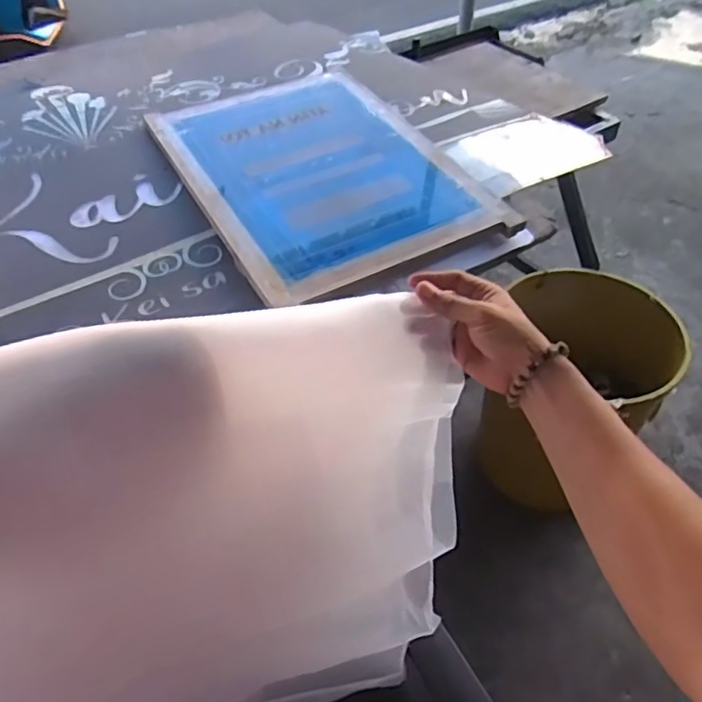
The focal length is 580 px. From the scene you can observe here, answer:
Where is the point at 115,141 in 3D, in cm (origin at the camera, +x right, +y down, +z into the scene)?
(-51.0, -45.4, 124.7)

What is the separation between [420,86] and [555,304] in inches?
26.86

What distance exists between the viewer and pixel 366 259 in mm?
976

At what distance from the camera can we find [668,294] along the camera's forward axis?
245.9cm

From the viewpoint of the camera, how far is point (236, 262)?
3.250 feet

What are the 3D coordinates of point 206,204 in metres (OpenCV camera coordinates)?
(-0.269, -0.272, 1.069)

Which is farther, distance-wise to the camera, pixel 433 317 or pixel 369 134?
pixel 369 134

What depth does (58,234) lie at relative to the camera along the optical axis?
1.066 meters

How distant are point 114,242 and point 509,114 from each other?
975 millimetres

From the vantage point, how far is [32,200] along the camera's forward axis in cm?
113.4

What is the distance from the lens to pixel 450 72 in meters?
1.560

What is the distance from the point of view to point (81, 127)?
1273 mm

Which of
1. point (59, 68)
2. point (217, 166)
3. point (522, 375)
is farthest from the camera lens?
point (59, 68)

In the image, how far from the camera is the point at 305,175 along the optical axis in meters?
1.144

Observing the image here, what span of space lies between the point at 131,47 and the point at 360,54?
62.5cm

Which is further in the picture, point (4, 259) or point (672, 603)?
point (4, 259)

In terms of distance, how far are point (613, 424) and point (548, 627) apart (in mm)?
1281

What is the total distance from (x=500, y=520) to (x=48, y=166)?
1.402 metres

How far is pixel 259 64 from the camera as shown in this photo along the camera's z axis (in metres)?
1.579

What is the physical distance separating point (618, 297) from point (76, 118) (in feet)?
4.554

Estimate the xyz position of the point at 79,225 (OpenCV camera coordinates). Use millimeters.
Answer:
(-510, -236, 1082)

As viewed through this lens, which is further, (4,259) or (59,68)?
(59,68)

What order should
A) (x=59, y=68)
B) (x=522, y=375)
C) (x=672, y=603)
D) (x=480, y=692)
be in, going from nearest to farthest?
(x=672, y=603)
(x=522, y=375)
(x=480, y=692)
(x=59, y=68)
